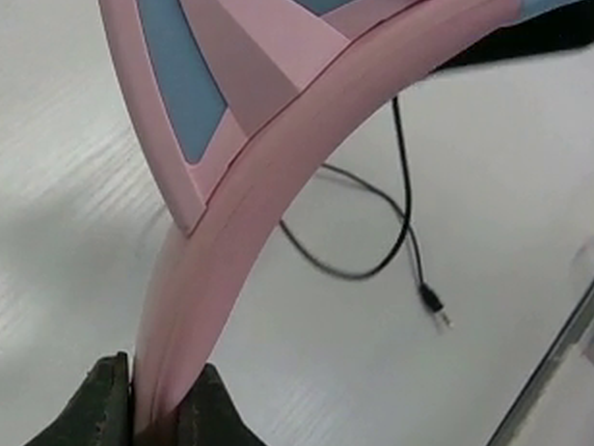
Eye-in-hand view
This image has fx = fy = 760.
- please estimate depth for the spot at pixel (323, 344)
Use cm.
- From the viewpoint of this photo, the spot at pixel (323, 344) is 46.2 centimeters away.
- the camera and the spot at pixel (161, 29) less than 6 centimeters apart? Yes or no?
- No
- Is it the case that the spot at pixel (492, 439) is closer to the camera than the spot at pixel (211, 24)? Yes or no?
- No
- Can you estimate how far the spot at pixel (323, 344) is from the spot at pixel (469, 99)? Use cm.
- Measured in 3D, the distance from the spot at pixel (469, 99) to the spot at pixel (323, 344) is 22.9 centimeters.
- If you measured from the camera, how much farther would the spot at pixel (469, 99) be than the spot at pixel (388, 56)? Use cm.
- The additional distance from the camera to the spot at pixel (469, 99), beyond the spot at pixel (388, 56), is 47.0 centimeters.
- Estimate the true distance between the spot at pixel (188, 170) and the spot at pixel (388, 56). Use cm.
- Taking depth into account, the spot at pixel (188, 170) and the spot at pixel (388, 56) are 3.3 centimeters apart.
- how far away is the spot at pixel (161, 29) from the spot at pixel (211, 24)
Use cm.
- The spot at pixel (211, 24) and the spot at pixel (161, 29) sit about 0.7 centimeters from each other.
